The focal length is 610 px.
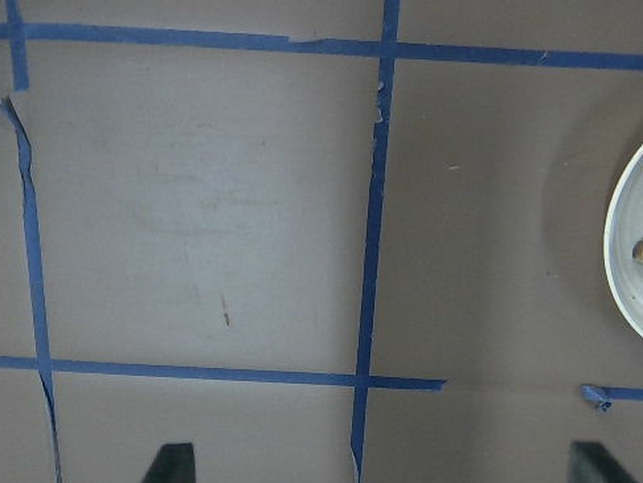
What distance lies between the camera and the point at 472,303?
1.456 feet

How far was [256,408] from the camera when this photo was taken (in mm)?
473

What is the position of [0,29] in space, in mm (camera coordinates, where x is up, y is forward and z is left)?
(137, 397, 207)

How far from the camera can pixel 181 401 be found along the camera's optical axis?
0.47m

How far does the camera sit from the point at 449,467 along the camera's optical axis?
1.588 feet

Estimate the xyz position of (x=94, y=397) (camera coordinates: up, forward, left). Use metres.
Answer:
(-0.120, 0.474, 0.174)

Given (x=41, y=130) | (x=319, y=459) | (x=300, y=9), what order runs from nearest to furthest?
(x=300, y=9) → (x=41, y=130) → (x=319, y=459)

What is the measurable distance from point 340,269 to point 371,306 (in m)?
0.04

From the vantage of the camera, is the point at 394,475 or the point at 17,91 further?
the point at 394,475

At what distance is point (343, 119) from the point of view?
408 mm

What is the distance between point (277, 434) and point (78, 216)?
0.22 meters

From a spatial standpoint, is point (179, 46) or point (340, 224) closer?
point (179, 46)

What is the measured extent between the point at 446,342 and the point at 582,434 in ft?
0.44

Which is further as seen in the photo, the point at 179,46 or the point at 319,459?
the point at 319,459

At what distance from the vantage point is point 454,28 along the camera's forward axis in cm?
39.0

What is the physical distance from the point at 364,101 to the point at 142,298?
0.698 feet

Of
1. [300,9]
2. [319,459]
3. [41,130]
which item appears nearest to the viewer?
[300,9]

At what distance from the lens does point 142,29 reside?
1.296ft

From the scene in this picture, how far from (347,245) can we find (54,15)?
0.797ft

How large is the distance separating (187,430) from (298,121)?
10.03 inches

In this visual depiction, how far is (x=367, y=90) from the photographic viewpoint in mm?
402

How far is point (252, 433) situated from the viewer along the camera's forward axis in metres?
0.48

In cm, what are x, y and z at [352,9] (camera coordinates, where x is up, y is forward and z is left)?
(14.7, 38.8, -2.0)
